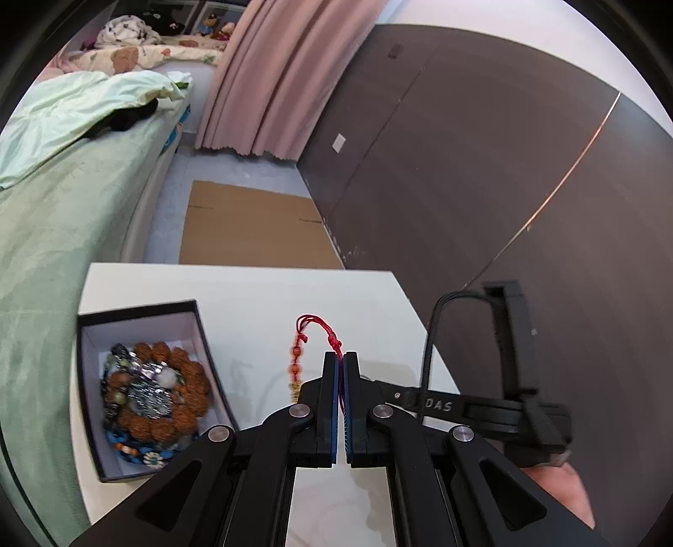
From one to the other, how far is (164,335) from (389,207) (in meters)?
0.89

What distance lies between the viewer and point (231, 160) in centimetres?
134.2

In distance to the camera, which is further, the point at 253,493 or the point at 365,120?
the point at 365,120

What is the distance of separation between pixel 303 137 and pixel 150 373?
165.1 cm

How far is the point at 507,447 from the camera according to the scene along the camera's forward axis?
11.4 centimetres

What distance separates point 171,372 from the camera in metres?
0.17

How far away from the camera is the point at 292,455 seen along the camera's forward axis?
0.07 meters

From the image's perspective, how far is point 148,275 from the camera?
22.4 cm

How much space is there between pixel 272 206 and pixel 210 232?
39.0 centimetres

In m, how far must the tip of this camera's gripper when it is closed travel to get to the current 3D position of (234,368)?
0.13

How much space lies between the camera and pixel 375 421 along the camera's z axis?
74mm

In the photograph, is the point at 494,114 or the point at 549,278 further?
the point at 494,114

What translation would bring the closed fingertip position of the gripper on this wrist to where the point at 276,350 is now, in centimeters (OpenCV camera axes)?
(-6.2, 2.3, 12.0)

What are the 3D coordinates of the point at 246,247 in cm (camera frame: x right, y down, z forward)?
(-35.8, -17.6, 95.4)

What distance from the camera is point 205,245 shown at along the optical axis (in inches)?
33.92

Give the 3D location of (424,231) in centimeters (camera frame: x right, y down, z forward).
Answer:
(28.1, -20.0, 79.5)

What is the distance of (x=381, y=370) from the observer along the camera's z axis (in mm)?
294

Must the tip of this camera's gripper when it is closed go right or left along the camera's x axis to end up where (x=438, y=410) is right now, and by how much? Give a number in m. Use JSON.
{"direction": "right", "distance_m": 0.063}

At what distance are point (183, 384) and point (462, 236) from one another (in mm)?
739

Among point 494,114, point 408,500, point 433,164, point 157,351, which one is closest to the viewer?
point 408,500

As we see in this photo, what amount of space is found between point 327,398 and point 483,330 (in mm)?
665

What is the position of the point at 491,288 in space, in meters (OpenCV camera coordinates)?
(0.113, -0.003, 0.169)

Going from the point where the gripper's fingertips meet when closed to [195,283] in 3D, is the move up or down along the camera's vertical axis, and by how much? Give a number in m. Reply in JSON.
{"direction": "up", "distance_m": 0.045}

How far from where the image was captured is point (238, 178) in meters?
1.24

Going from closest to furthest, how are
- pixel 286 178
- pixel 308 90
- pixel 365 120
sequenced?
pixel 365 120, pixel 308 90, pixel 286 178

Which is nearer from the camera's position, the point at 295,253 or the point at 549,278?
the point at 549,278

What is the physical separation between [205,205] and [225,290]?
37.27 inches
